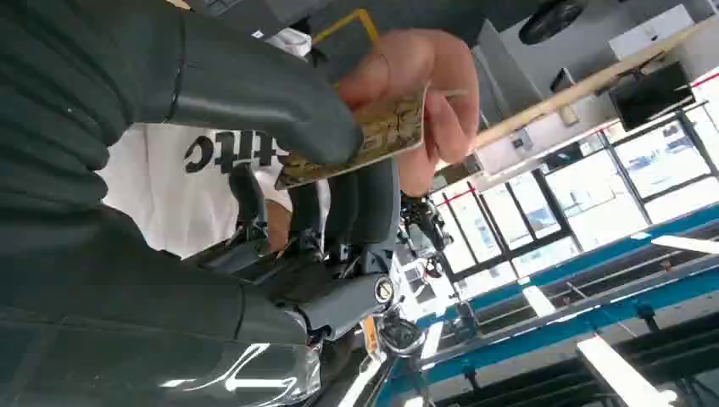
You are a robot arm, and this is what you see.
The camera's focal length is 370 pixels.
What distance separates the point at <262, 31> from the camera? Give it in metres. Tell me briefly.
Measured from the camera, the point at <262, 31> is 0.587 metres away.
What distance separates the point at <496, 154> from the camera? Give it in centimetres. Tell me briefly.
In camera coordinates, the point at <496, 154> has a depth of 280.8 centimetres.
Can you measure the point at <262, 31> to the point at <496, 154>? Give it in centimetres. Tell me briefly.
The 3D distance between the point at <262, 31> and the point at <496, 154> comes to 252.8 centimetres.
